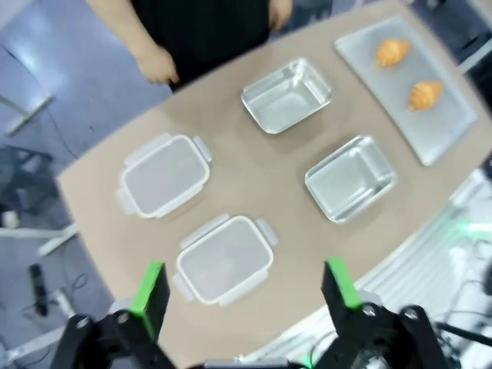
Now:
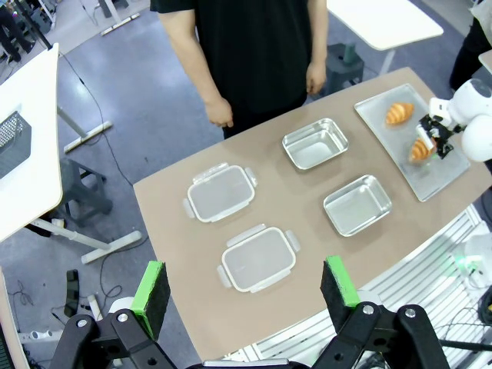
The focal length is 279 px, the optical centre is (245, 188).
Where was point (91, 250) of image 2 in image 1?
[46, 240]
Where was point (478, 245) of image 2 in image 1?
[485, 212]
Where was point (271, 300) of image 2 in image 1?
[247, 310]
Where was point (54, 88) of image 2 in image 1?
out of view
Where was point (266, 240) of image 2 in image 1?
[232, 234]
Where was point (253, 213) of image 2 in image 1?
[210, 199]
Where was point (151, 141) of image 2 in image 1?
[94, 106]
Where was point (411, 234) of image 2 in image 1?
[415, 208]
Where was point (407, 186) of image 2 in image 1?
[407, 146]
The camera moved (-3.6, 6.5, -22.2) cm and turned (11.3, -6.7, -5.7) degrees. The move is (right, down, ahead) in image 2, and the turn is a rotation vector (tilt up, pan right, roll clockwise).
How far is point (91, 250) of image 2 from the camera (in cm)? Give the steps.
In image 1: (46, 240)
Lens distortion: too large to triangulate
Depth ≈ 172.6 cm
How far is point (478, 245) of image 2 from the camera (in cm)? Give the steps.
In image 1: (485, 212)
Lens distortion: too large to triangulate
Depth ≈ 73.9 cm
